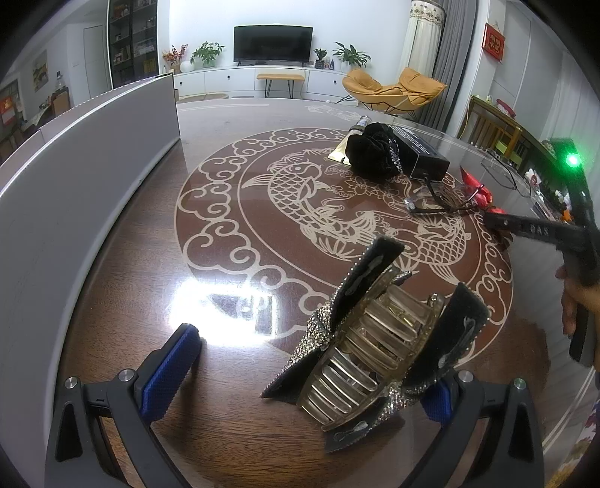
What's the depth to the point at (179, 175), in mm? The depth is 208 millimetres.
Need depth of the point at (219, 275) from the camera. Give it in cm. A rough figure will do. It's roughly 14 centimetres from the lens.
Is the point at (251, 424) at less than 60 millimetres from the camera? no
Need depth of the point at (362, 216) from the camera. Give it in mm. About 189 millimetres.
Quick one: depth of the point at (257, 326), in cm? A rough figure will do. Close to 12 centimetres.
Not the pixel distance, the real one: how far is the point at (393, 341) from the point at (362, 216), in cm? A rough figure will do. 13 centimetres or so.
